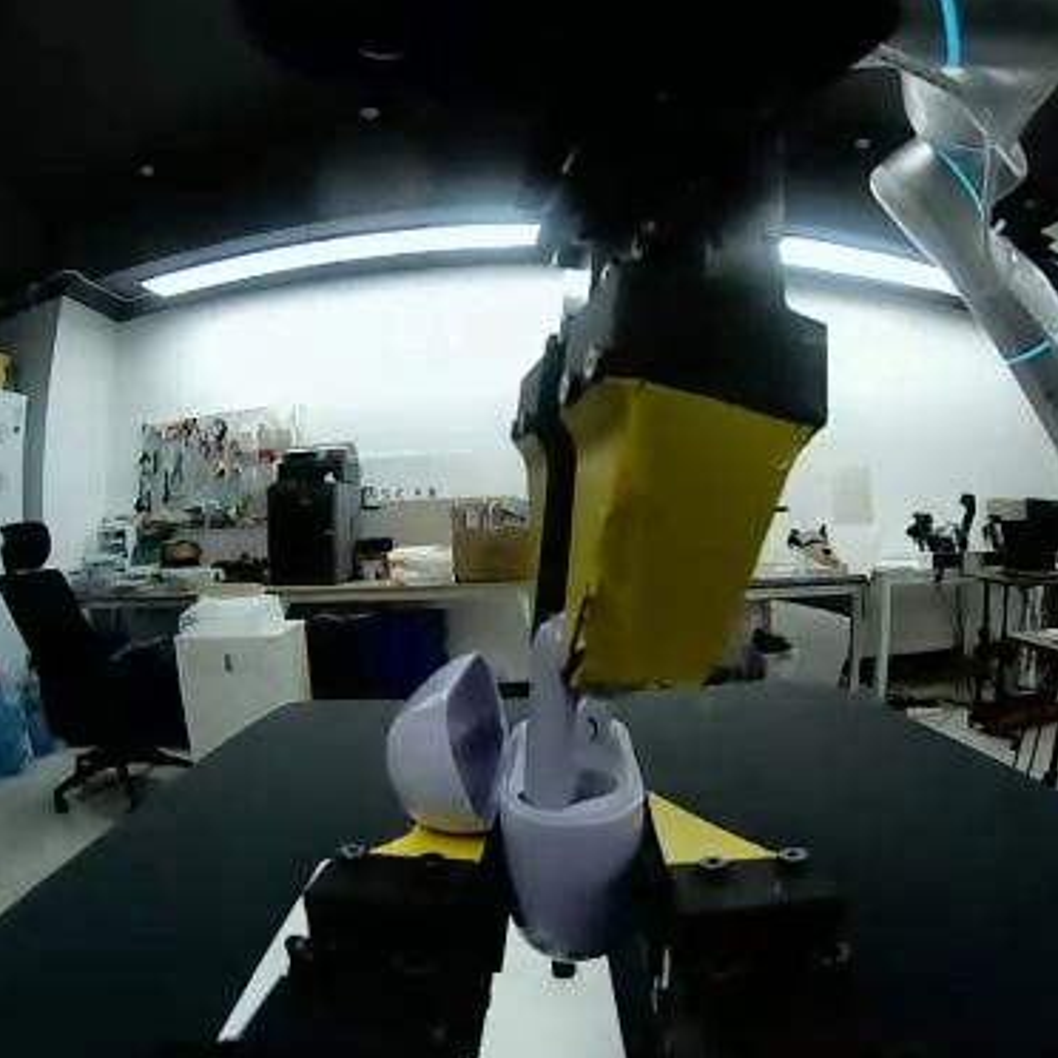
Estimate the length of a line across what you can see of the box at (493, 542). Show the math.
Actual span ≈ 33.3 cm
Endpoints: (493, 501), (493, 581)
Span in pixels = 581 - 501 = 80 px
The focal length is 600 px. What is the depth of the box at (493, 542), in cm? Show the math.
Depth = focal length * actual span / span in pixels = 600 * 33.3 / 80 = 249.8 cm
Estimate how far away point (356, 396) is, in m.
2.996
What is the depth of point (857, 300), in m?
3.198
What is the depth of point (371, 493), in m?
2.996
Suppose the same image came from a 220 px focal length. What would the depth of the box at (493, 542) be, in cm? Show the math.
Depth = focal length * actual span / span in pixels = 220 * 33.3 / 80 = 91.6 cm
